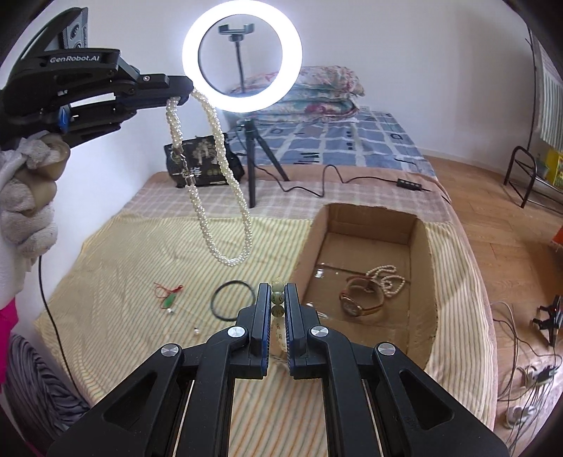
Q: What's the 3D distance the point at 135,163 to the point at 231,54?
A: 1.014 metres.
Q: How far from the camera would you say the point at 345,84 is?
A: 0.823 metres.
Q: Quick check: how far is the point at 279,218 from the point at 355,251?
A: 0.172 metres.
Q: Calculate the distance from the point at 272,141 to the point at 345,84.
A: 0.478 metres.
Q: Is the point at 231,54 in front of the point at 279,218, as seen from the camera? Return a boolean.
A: False
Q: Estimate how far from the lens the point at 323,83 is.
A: 0.853 metres.
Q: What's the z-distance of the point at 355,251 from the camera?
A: 0.334 metres.
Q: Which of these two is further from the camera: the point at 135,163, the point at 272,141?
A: The point at 272,141.
